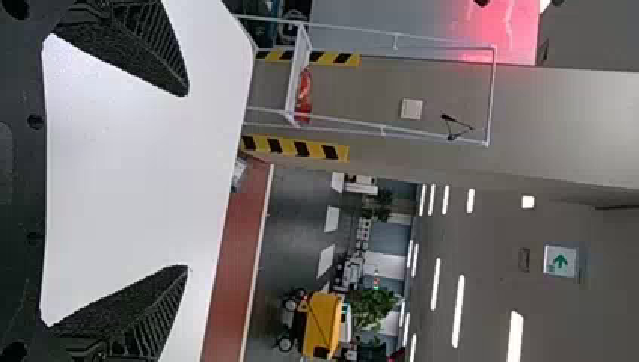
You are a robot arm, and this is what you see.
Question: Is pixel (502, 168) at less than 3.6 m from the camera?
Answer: yep

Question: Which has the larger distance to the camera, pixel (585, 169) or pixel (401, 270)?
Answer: pixel (401, 270)

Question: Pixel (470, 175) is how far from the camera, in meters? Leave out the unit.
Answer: 2.08

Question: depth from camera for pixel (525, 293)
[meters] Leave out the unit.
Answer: 3.46

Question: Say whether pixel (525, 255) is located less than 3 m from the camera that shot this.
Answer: nope

